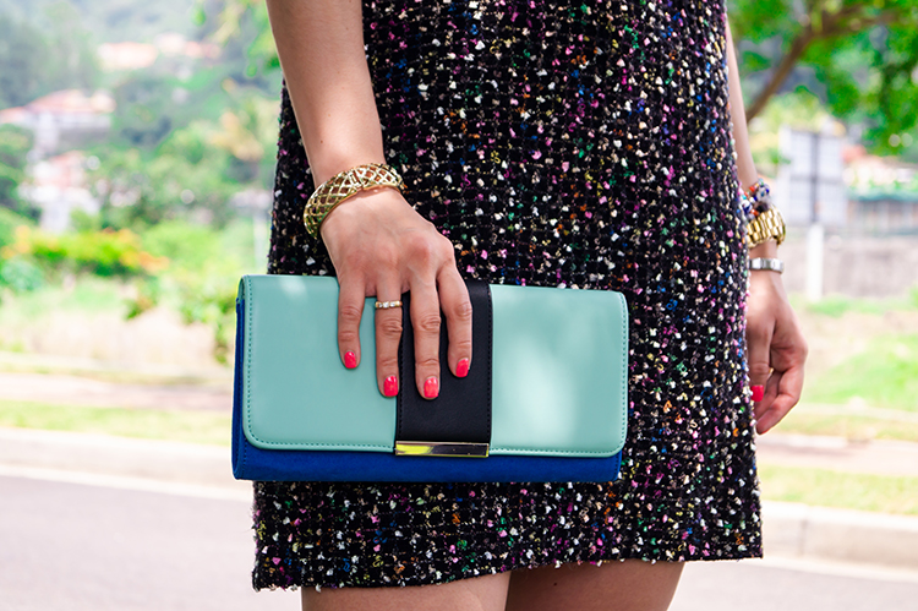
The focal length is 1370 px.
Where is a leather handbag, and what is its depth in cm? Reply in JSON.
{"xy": [409, 434], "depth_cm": 95.6}
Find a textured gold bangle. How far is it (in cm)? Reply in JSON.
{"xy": [347, 191], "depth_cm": 94.8}
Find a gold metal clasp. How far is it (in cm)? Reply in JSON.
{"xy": [441, 448], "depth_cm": 95.6}
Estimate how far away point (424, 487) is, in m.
0.976
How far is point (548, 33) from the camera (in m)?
1.018
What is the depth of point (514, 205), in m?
1.008
